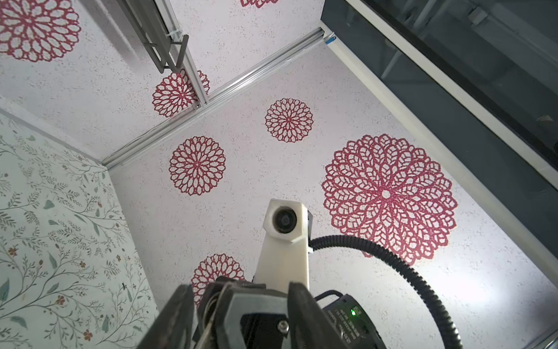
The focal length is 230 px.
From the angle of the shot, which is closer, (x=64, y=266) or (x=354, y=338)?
(x=354, y=338)

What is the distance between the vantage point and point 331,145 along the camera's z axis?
0.814m

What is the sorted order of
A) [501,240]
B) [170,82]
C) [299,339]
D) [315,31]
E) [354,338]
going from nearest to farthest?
[299,339] < [354,338] < [170,82] < [501,240] < [315,31]

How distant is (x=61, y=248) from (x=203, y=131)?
0.525 m

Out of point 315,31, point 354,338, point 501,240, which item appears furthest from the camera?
point 315,31

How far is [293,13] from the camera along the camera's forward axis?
2.449 ft

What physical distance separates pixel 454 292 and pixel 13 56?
45.88 inches

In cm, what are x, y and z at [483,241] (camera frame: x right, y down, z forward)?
(54.6, 16.8, 74.8)

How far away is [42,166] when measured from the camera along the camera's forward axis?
1.462 ft

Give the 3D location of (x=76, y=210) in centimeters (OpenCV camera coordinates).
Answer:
(-47.9, 8.2, 48.8)

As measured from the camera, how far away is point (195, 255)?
71.9 centimetres

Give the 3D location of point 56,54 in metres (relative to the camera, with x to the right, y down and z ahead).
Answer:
(-0.486, -0.246, 0.428)

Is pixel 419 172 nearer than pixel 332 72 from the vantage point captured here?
Yes

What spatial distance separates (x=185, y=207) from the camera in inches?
29.67

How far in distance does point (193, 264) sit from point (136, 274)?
16.5 cm

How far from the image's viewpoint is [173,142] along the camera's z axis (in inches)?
31.72

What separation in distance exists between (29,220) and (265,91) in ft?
2.408

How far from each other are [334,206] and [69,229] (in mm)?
697

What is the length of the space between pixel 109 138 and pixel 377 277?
0.912 m

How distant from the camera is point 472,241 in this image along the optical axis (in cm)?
74.9

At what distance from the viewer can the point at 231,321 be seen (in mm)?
115

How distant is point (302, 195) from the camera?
0.774m

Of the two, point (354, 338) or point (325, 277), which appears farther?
point (325, 277)
